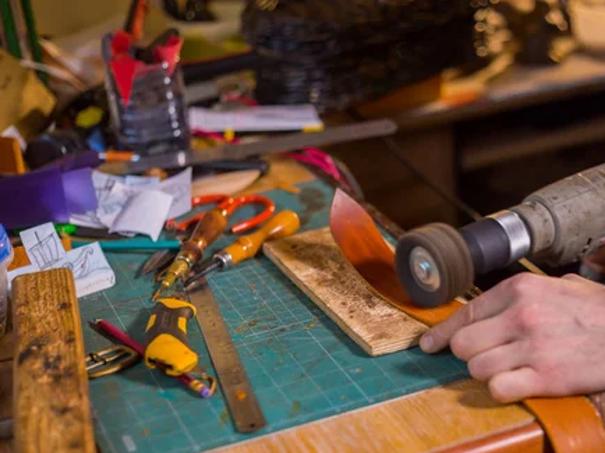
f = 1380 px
- Please report the distance between the lens and the wooden plank seen at (53, 406).
A: 1.2 metres
B: 5.3 metres
C: 2.5 metres
- A
- what depth is the green cutting mat seen at (264, 346) at
A: 2.5 metres
B: 1.4 metres
C: 4.5 metres
D: 0.7 metres
- B
- How long is the metal ruler seen at (258, 148) in reality?
A: 0.4 metres
B: 2.1 metres
C: 1.2 metres
D: 0.7 metres
- A
- What's the depth of the metal ruler seen at (258, 148) in this frame?
A: 0.9 metres
B: 1.8 metres
C: 0.4 metres
- B
